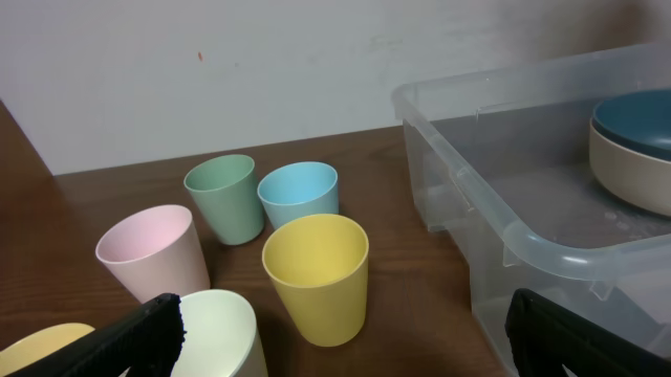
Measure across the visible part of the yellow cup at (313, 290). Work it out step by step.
Real span ≈ 9.9 cm
Edge pixels: (312, 342), (316, 215)
Span in pixels = √((316 - 312)² + (342 - 215)²) = 127 px
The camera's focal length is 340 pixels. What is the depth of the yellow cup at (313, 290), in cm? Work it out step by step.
Distance = focal length · real span / span in pixels = 340 · 9.9 / 127 = 26.5 cm
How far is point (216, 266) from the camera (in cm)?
36.5
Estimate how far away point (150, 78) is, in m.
0.543
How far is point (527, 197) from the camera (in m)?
0.382
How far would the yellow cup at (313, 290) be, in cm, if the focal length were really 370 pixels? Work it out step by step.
Distance = focal length · real span / span in pixels = 370 · 9.9 / 127 = 28.8 cm
